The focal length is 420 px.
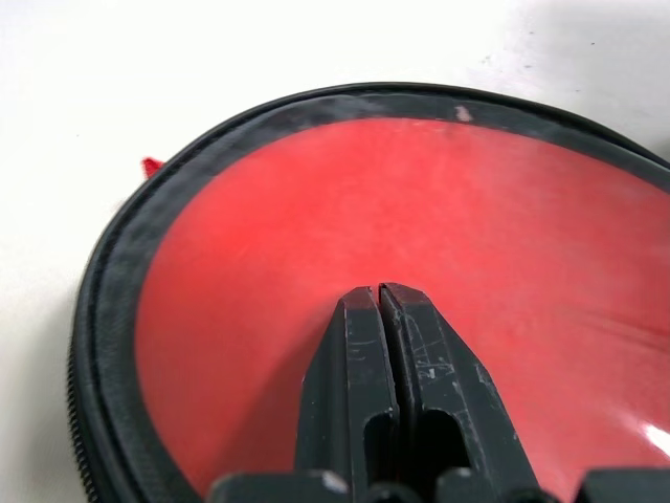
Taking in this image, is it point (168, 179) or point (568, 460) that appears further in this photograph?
point (168, 179)

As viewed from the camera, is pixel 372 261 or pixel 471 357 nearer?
pixel 471 357

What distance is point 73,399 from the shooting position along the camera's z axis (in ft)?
0.282

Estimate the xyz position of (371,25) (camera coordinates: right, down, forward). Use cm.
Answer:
(2.2, -13.2, 23.3)

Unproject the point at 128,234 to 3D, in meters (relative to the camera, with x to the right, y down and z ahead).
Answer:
(-0.056, -0.006, 0.113)

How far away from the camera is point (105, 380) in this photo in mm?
87

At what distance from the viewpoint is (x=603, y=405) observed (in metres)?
0.094

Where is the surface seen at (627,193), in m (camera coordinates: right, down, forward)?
(0.099, -0.021, 0.136)

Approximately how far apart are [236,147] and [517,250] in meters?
0.095

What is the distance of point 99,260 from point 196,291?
0.086ft

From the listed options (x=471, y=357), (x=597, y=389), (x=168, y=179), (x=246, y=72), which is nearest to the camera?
(x=471, y=357)

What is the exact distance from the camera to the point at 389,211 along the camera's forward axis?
0.127 m

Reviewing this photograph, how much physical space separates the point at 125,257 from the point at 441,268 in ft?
0.278

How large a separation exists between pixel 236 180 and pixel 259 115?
3.2cm

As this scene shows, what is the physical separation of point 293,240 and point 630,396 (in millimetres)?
92

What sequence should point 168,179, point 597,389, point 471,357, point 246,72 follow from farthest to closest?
1. point 246,72
2. point 168,179
3. point 597,389
4. point 471,357

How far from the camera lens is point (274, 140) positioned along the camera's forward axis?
143 millimetres

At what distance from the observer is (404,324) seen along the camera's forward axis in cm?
7.5

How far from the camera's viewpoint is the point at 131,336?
0.314 ft

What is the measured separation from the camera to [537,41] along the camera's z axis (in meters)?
0.221

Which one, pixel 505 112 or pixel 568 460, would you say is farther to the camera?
pixel 505 112

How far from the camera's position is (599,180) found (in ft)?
0.457

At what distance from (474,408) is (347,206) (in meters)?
0.080
